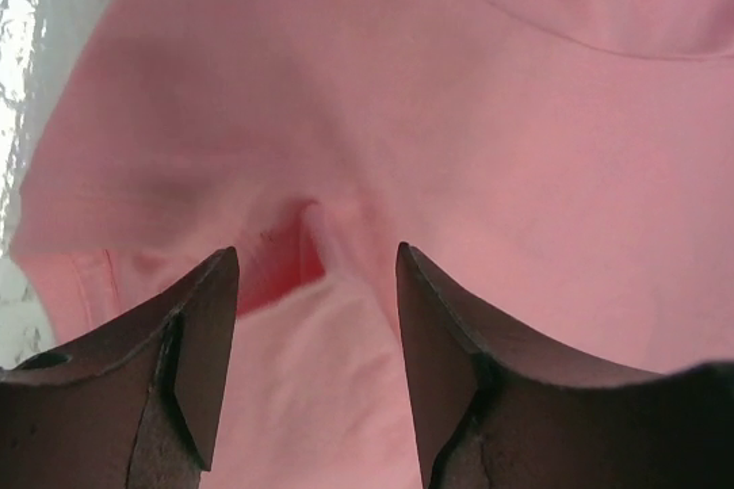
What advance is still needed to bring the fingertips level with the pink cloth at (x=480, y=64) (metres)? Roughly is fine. 0.07
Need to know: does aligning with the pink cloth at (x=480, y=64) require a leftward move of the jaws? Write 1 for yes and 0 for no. 0
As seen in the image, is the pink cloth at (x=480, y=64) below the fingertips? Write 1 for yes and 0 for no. 0
